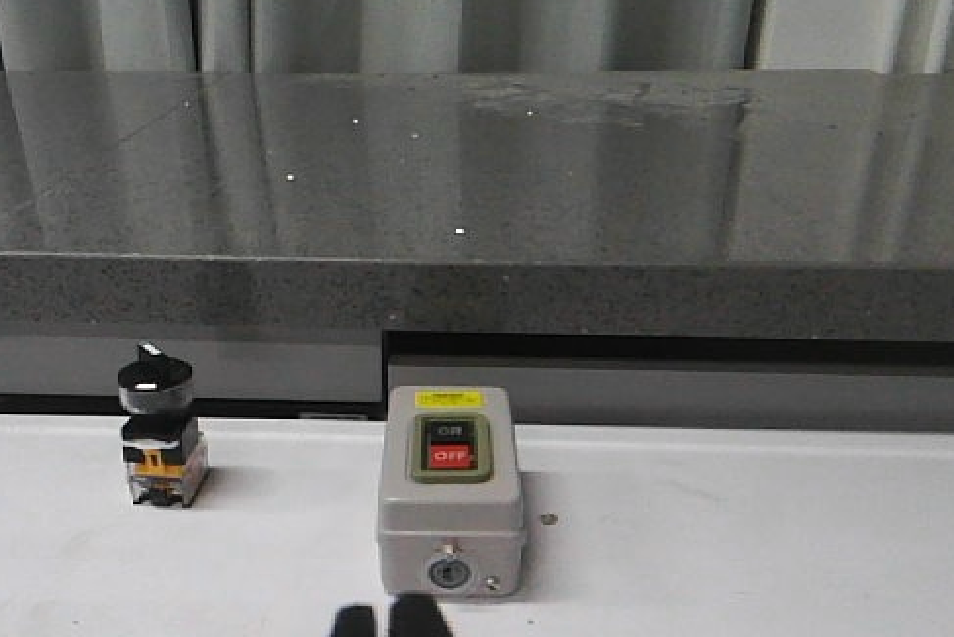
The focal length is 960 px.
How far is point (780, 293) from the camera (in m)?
0.477
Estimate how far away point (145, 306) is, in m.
0.511
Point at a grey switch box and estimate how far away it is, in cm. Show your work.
Location: (451, 536)
Edge pixels: (381, 490), (520, 490)
Size in pixels = 520 − 381 = 139 px
True size ≈ 5.5 cm
Distance from the camera = focal length × true size / size in pixels = 960 × 5.5 / 139 = 38.0 cm
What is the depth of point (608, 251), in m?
0.497
